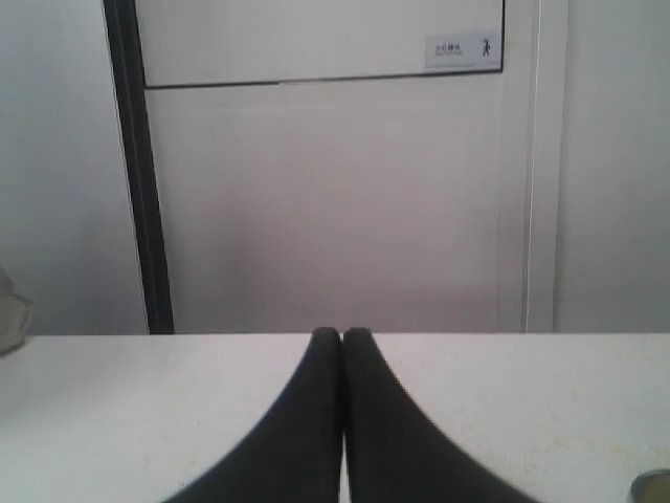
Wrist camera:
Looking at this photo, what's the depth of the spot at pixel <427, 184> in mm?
approximately 1081 mm
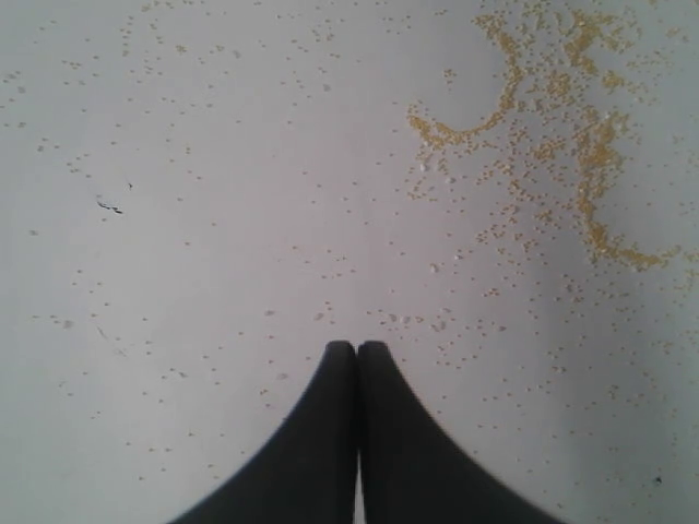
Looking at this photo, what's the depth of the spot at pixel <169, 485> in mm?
approximately 308 mm
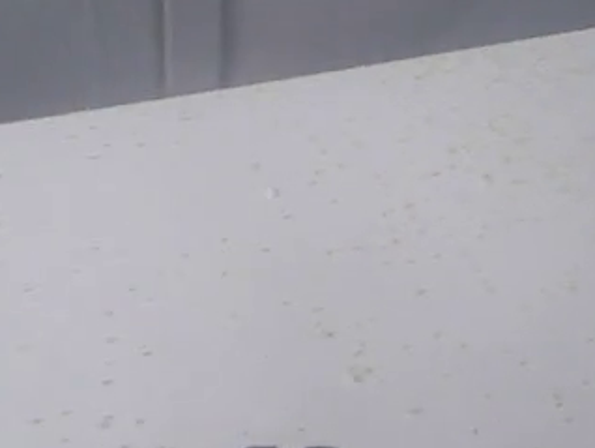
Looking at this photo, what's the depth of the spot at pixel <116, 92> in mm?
approximately 902 mm
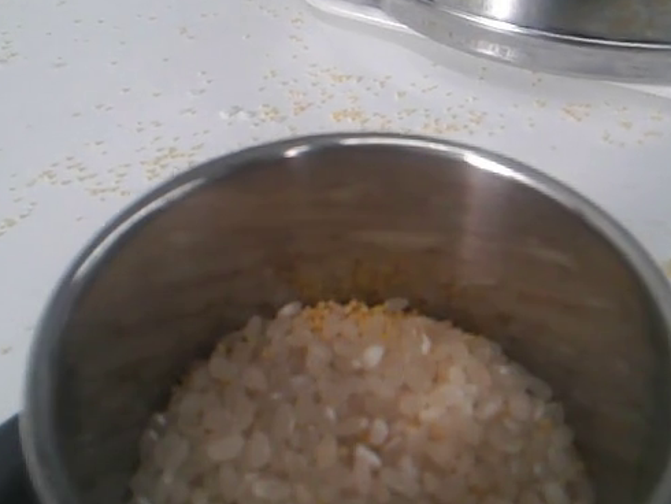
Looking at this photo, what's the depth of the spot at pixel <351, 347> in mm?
approximately 110 mm
